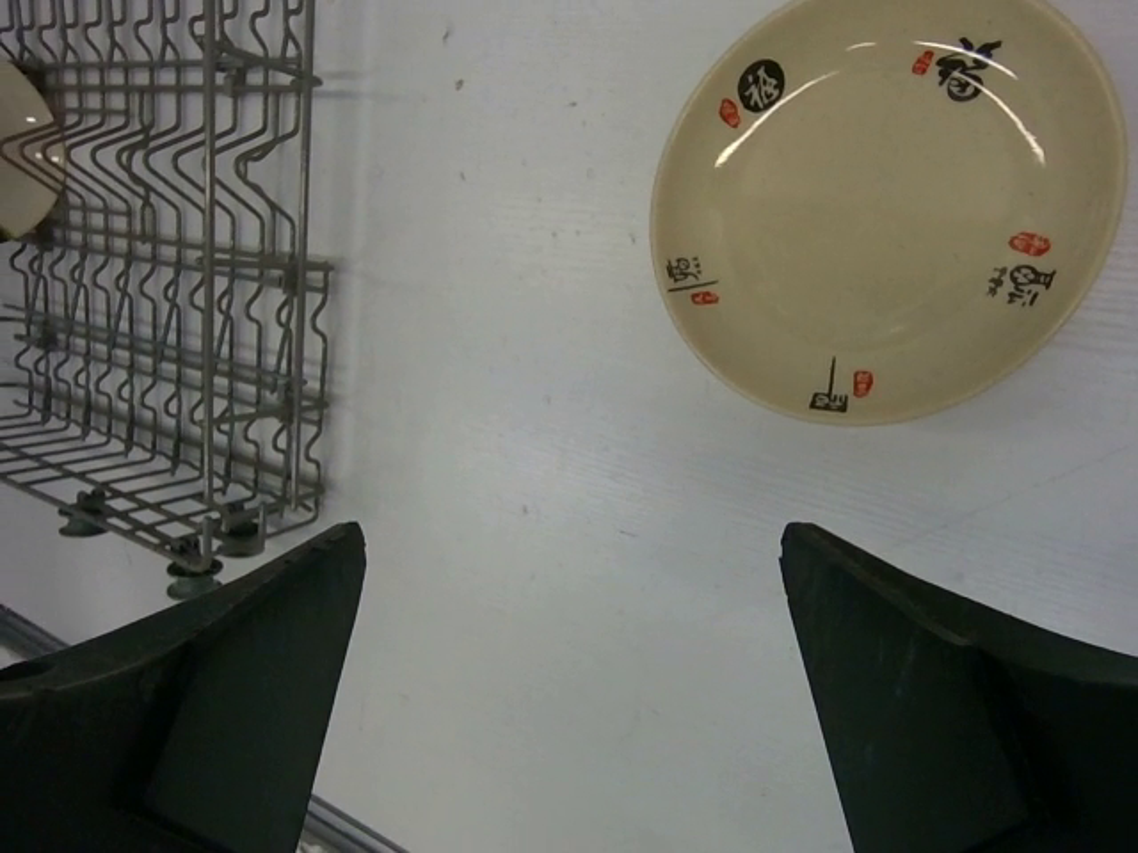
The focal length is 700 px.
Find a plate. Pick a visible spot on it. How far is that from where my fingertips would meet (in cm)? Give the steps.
Where the fingertips would meet: pixel (568, 541), depth ≈ 14.9 cm
Plate: pixel (29, 132), depth ≈ 51.6 cm
Ahead = object depth - fingertip depth = 51.6 - 14.9 = 36.7 cm
Right of the fingertips ≈ -40.6 cm
Down from the fingertips ≈ -24.6 cm
Total distance = √(ahead² + right² + down²) = √(36.7² + (-40.6)² + (-24.6)²) = 60.0 cm
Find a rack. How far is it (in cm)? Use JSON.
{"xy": [168, 292], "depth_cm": 49.7}
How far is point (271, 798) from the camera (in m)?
0.104
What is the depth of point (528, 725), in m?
0.410
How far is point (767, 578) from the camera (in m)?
0.331
